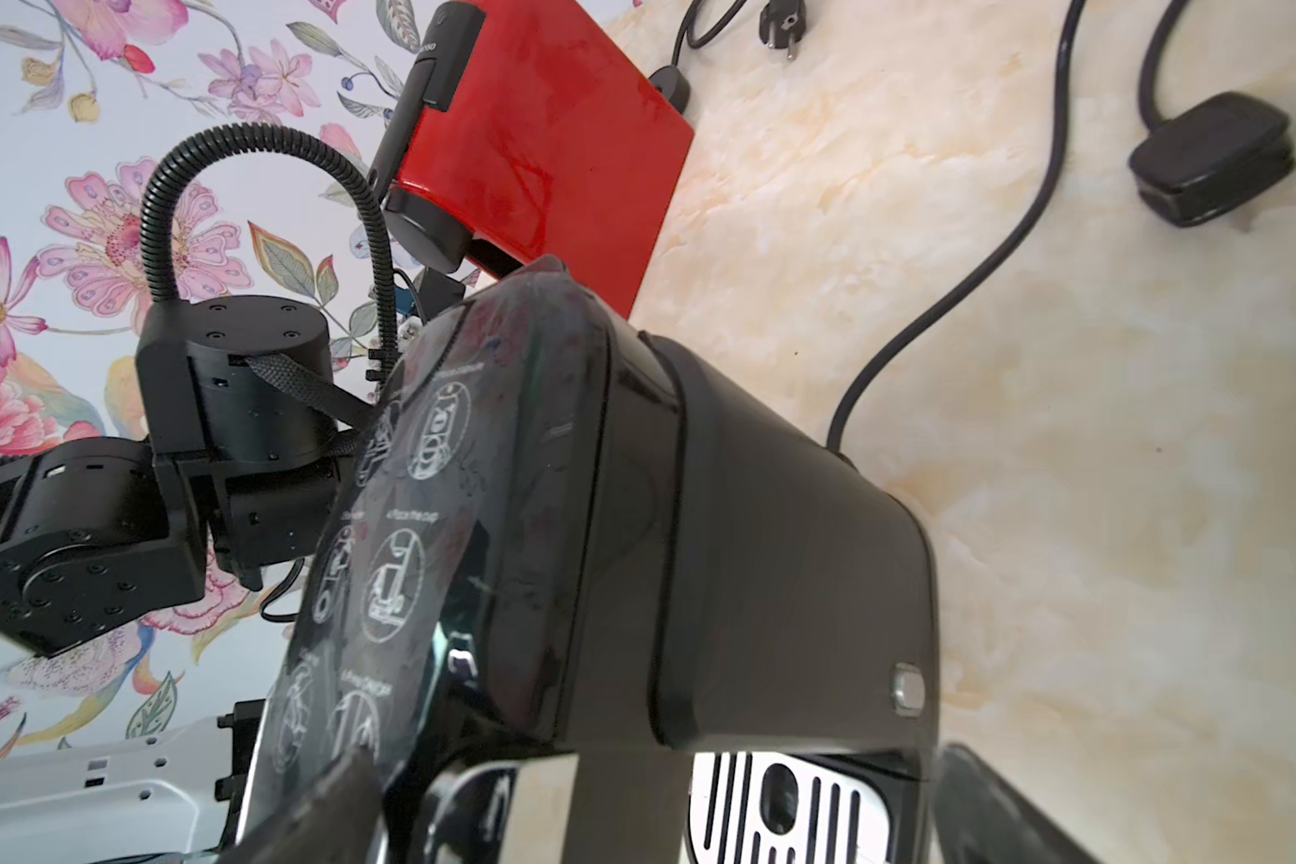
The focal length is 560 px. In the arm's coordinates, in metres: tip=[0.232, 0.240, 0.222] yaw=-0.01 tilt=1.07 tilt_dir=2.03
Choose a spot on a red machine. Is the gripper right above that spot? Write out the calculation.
Red machine: pixel (532, 150)
Where the gripper would land: (965, 763)
Gap right in the image ≈ -0.184 m
Gap up in the image ≈ 0.375 m
Image right, in the arm's axes = (cos(yaw), sin(yaw)) = (cos(-0.01), sin(-0.01)) = (1.000, -0.010)
Image up, in the arm's axes = (-sin(yaw), cos(yaw)) = (0.010, 1.000)
Move = gap right × image right + gap up × image up = -0.184 × (1.000, -0.010) + 0.375 × (0.010, 1.000) = (-0.180, 0.377) m
Target = tip + move = (0.232, 0.240) + (-0.180, 0.377) = (0.052, 0.617) m
Distance to move = √((-0.180)² + 0.377²) = 0.418 m
Lined up (within 0.02 m)? 0.418 ≥ 0.02, so no
